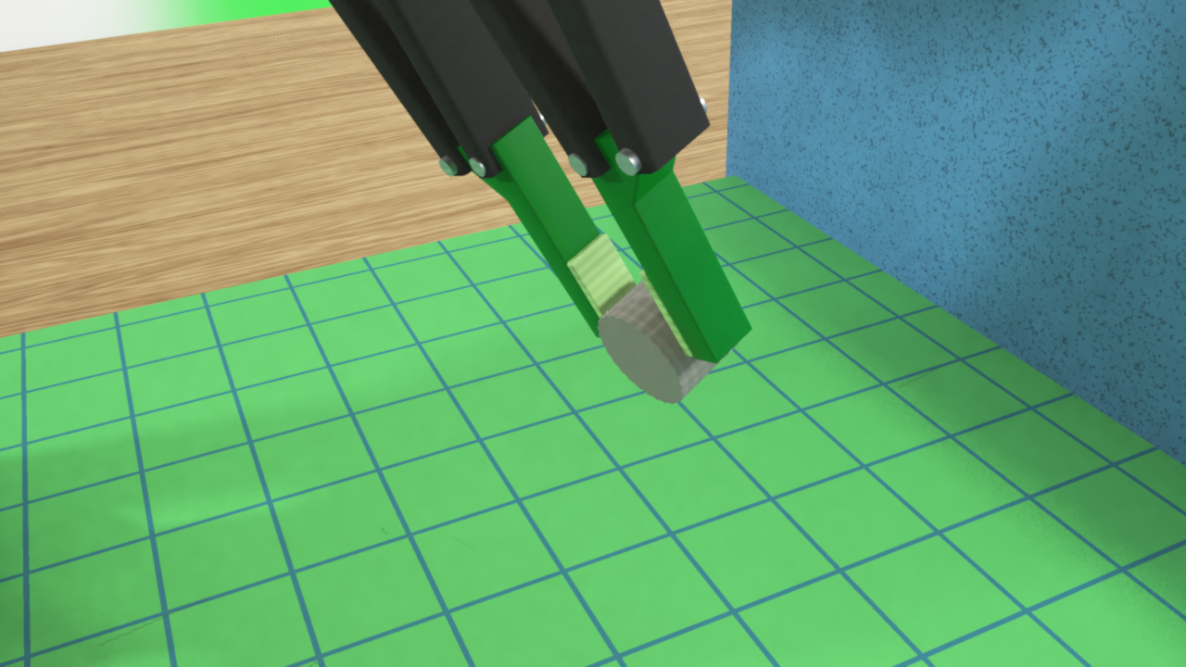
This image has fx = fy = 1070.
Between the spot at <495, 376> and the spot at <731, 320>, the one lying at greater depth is the spot at <495, 376>.
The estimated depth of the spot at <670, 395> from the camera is 22.7 cm.
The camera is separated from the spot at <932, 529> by 40.8 cm.
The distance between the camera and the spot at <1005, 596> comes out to 37.7 cm.
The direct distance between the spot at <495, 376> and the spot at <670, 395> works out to 28.8 cm.
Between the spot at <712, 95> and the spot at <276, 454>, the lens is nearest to the spot at <276, 454>.
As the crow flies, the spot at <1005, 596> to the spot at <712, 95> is 307.4 cm.
